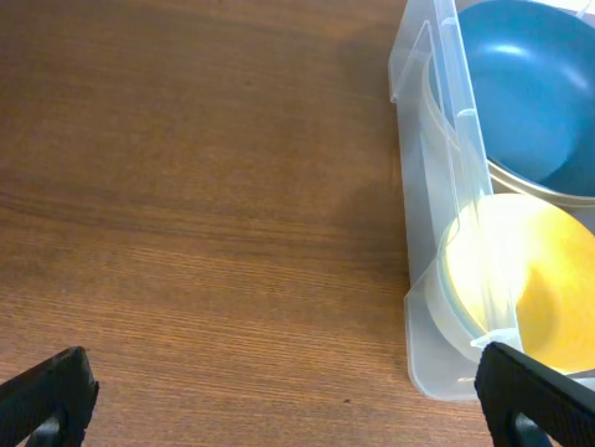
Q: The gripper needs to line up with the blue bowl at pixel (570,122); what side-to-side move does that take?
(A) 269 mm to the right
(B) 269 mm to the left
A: A
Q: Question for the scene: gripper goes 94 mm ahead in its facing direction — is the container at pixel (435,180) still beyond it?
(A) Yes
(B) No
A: A
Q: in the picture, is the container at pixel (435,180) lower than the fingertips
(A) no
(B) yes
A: A
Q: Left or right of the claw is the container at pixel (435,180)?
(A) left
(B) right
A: B
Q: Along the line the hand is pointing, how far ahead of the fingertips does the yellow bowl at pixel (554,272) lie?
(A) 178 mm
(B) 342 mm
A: A
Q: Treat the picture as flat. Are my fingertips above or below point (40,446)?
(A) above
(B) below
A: A
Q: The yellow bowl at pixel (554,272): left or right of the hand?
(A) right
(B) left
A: A
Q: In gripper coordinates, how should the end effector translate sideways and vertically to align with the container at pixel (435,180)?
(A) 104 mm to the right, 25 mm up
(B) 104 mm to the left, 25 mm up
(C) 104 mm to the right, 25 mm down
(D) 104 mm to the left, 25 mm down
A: C
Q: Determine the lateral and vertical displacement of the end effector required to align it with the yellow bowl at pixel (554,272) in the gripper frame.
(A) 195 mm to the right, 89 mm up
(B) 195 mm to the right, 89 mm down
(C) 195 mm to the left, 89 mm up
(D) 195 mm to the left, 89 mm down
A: B
